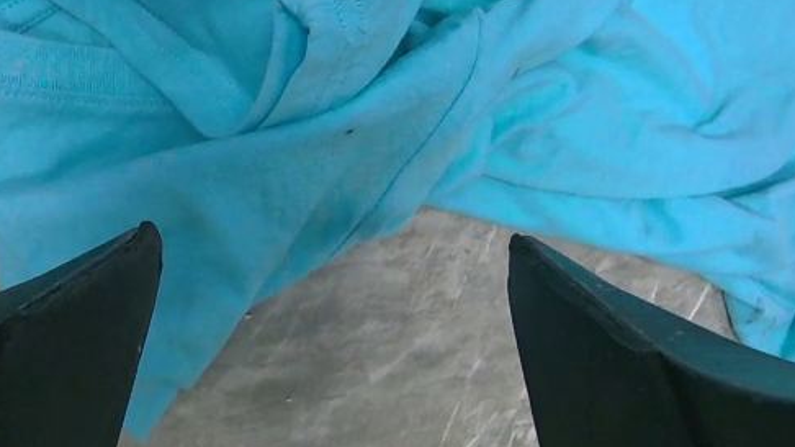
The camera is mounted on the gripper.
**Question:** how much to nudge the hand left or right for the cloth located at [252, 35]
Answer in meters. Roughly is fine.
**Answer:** Close to 0.03 meters left.

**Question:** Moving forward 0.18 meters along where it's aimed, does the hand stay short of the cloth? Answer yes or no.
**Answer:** No.

